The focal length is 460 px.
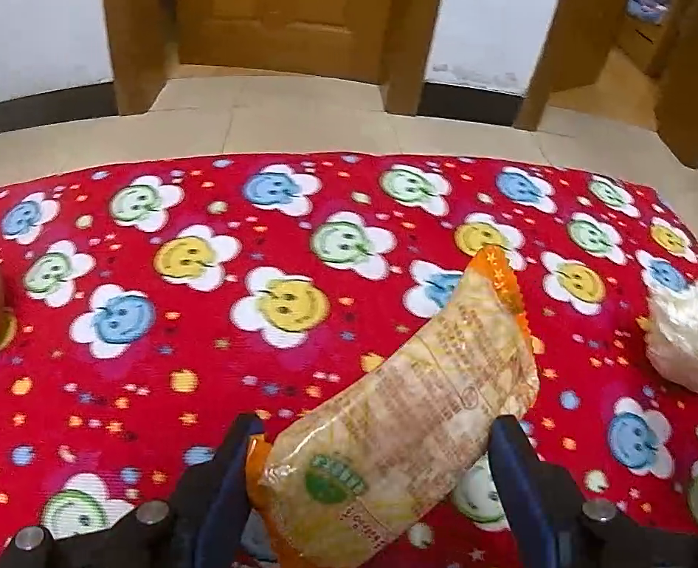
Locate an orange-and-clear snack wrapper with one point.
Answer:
(410, 423)

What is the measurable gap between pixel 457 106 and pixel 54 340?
4.696ft

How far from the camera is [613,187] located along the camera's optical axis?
0.912 ft

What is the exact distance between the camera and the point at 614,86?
1.974 m

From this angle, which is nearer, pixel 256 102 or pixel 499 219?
pixel 499 219

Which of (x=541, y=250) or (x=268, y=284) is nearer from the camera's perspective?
(x=268, y=284)

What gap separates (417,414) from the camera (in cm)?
10.6

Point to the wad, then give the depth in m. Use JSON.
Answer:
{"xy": [683, 334], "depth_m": 0.151}

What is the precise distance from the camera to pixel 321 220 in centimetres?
21.9

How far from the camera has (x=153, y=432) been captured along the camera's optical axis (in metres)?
0.145

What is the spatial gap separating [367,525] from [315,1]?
1.566 metres

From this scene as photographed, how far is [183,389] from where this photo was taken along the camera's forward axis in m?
0.157

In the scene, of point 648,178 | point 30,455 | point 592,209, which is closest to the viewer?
point 30,455

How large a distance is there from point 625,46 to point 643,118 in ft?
4.183

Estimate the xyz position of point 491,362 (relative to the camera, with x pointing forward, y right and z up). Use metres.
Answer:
(0.118, 0.039, -0.021)

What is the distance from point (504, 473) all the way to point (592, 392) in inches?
3.91

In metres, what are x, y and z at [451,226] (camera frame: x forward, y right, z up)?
(0.227, 0.052, 0.030)

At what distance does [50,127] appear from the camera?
1250 mm

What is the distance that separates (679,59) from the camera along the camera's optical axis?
1.523 m

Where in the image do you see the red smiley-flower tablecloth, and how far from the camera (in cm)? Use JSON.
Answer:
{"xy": [152, 379], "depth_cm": 15.8}
